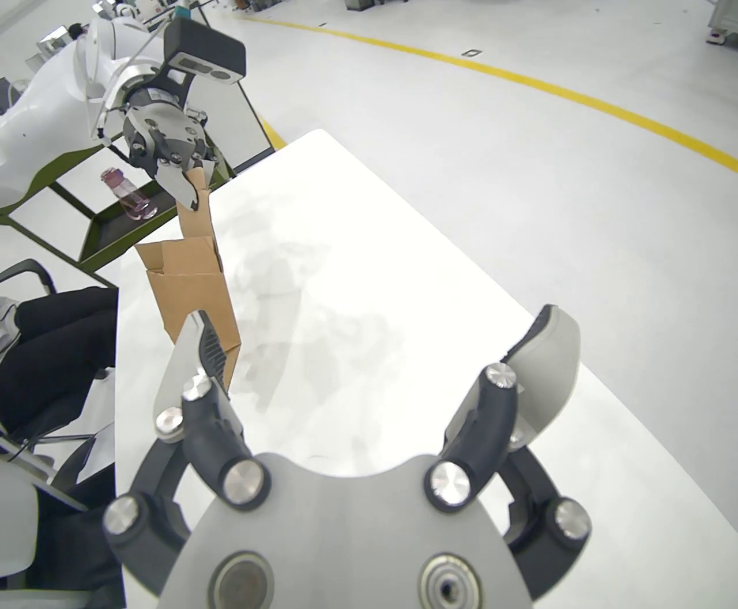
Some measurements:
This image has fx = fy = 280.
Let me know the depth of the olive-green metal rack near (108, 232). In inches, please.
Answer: 37.1 inches
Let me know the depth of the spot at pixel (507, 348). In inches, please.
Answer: 12.2 inches
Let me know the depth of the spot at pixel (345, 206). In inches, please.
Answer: 20.0 inches
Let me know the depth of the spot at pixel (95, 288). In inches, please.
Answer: 27.8 inches
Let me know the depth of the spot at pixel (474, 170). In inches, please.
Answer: 51.9 inches
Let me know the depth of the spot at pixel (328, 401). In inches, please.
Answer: 13.3 inches
